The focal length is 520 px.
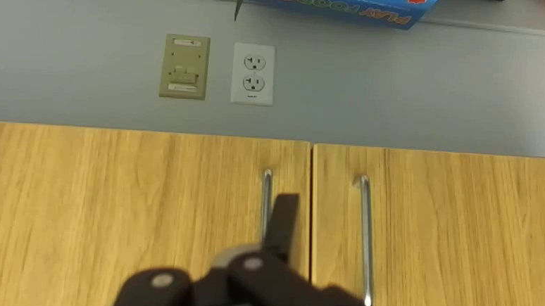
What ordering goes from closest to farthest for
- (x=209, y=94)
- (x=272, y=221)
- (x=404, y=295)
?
(x=272, y=221)
(x=404, y=295)
(x=209, y=94)

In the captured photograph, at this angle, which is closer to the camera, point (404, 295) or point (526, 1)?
point (404, 295)

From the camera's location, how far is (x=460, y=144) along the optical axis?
2.809 ft

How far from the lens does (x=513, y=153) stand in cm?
86.1

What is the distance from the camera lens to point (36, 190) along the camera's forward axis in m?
0.409

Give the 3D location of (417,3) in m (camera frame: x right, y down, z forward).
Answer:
(0.222, -0.229, 0.766)

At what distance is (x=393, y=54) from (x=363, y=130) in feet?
0.519

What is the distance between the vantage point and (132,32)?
2.854 feet

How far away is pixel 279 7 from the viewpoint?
0.824 metres

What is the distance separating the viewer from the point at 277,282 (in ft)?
0.360

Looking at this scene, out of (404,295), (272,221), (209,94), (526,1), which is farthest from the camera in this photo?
(526,1)

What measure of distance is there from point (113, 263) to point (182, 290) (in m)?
0.305

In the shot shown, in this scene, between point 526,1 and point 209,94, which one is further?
point 526,1

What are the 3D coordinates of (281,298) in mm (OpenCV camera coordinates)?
(2, 28, 101)

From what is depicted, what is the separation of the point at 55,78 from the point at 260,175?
53.6 cm

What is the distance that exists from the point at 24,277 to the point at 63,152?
9.5 cm

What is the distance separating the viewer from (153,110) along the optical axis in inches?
32.78

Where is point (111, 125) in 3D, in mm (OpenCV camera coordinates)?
(-241, -42, 821)

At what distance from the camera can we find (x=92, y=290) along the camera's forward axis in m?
0.386

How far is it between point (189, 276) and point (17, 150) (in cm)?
35.1

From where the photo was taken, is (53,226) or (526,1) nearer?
(53,226)

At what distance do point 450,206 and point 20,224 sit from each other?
33.4 centimetres

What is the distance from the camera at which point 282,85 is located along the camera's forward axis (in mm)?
860
